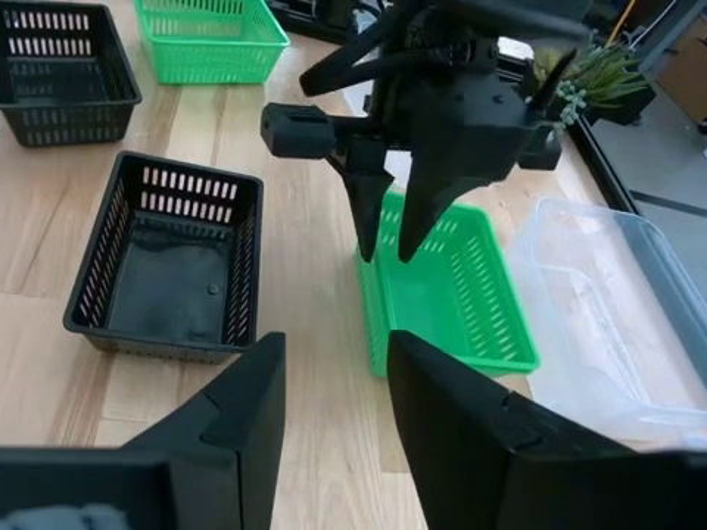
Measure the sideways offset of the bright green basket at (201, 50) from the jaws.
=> 0.100 meters left.
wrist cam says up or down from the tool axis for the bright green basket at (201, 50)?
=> Up.
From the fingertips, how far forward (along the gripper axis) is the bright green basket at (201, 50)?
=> 0.420 meters.
